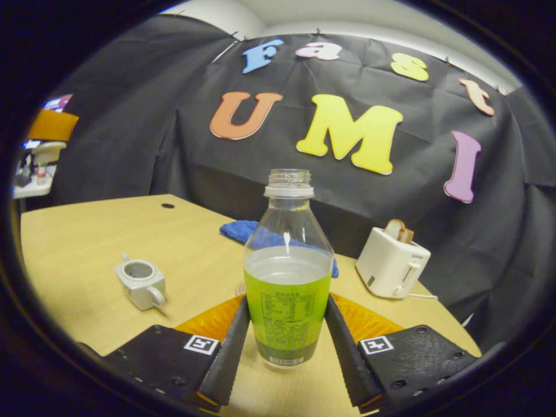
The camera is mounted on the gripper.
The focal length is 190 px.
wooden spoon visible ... False.
small white teapot (x, y) ... column 142, row 283
white toaster pixel ... column 392, row 262
